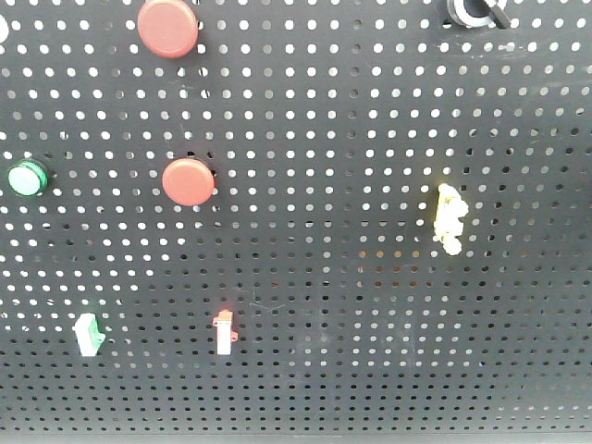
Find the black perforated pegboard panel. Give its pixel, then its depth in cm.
(328, 132), 35.3 cm
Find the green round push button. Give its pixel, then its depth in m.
(26, 178), 0.352 m
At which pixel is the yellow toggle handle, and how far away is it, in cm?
(453, 206), 34.4 cm
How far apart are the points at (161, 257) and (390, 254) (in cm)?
20.3
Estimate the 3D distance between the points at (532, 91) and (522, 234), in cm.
12.4
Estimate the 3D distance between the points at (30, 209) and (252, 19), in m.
0.24
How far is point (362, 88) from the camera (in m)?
0.34
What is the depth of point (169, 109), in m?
0.34
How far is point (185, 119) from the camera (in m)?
0.35
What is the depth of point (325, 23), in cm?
32.0
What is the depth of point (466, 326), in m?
0.44
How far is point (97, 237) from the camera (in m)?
0.39
